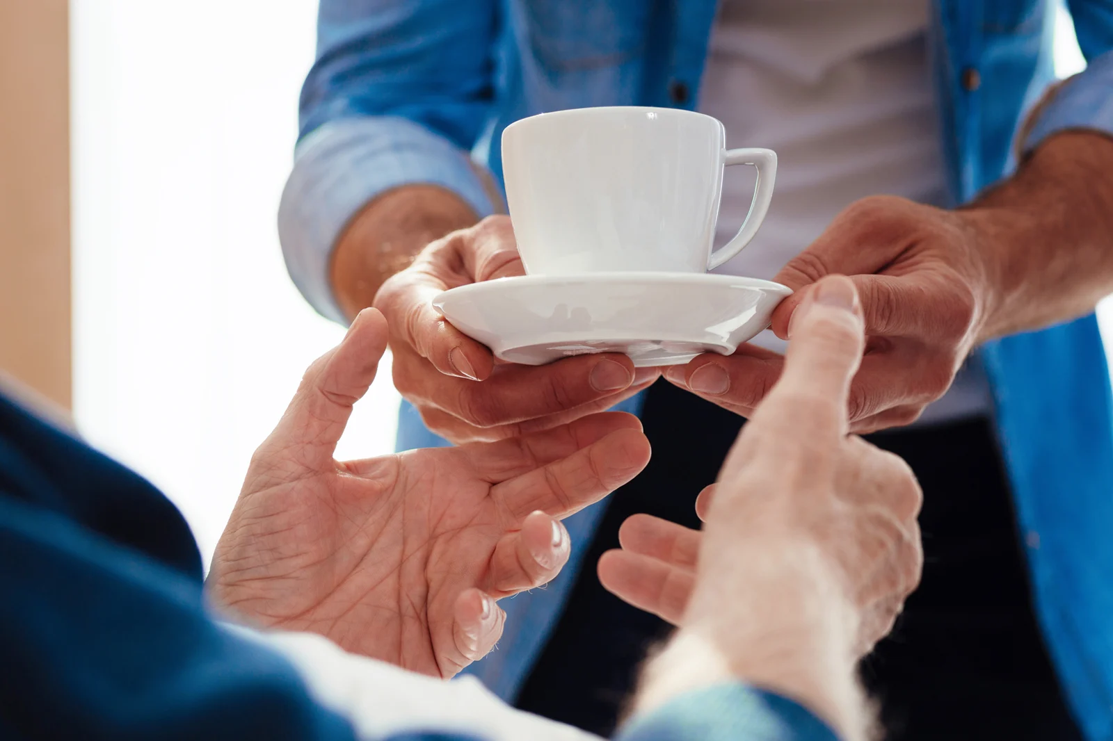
the white teacup measured length (cm) ... 11.7
dist the tea cup and saucer at (620, 240) to the white teacup at (625, 189) (cm) ... 2.3
the tea cup and saucer at (620, 240) width (cm) ... 15.6
the white teacup distance from viewpoint (cm) ... 60.8
length estimate for the white saucer at (613, 313) (cm) ... 13.5
